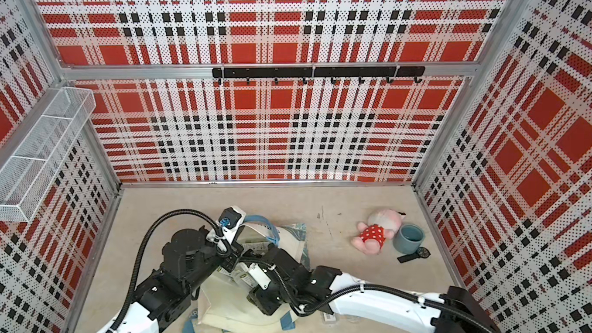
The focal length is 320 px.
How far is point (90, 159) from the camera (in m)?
1.113
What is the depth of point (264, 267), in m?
0.636
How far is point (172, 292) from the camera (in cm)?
55.6
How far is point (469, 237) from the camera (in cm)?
99.1
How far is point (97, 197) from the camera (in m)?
1.161
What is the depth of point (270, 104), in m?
1.030
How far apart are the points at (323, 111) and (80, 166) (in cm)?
81.7
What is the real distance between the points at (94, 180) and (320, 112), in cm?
82.5
